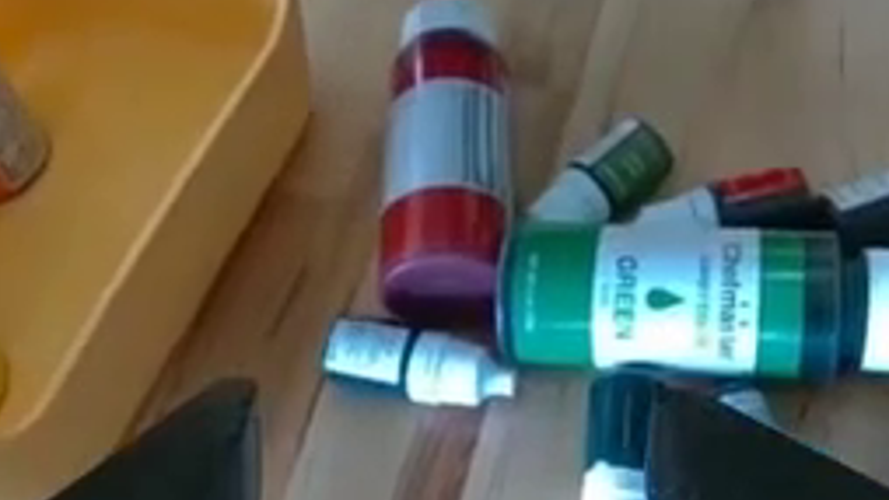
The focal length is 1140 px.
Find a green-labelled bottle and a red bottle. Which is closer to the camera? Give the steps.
Green-labelled bottle: pixel (715, 295), depth ≈ 26.2 cm
Red bottle: pixel (439, 166), depth ≈ 29.9 cm
Compare the depths: 26.2 < 29.9
Closer to the camera: green-labelled bottle
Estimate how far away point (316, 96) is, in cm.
37.2
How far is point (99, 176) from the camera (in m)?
0.368
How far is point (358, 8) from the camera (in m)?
0.392
